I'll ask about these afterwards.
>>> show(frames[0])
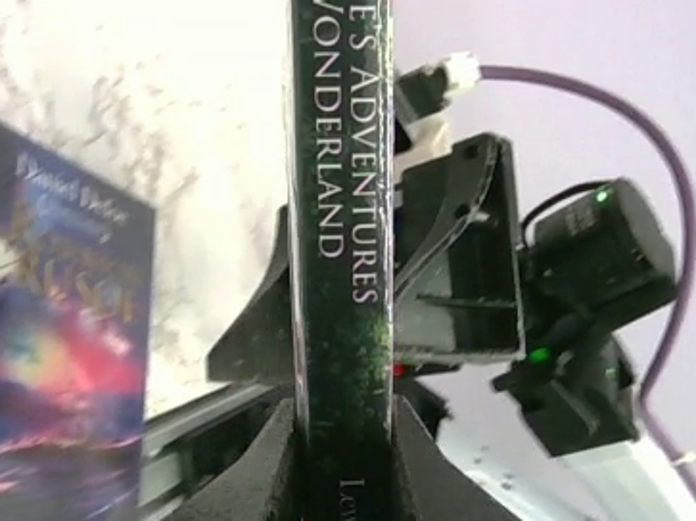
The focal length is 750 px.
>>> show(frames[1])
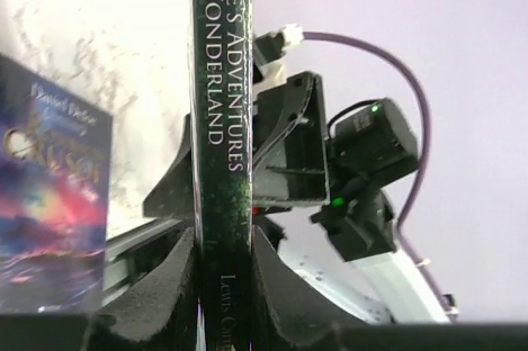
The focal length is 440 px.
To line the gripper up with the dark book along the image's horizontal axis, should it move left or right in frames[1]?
Left

